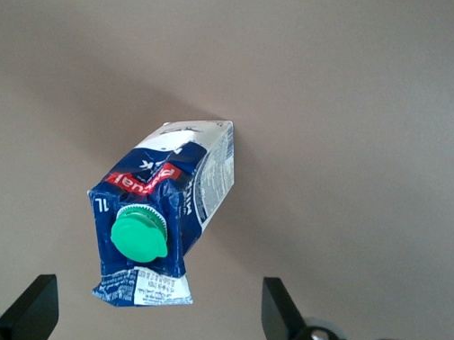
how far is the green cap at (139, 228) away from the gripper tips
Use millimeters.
Approximately 36 millimeters.
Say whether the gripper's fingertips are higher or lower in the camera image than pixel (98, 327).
Higher.
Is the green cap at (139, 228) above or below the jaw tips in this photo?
Above.
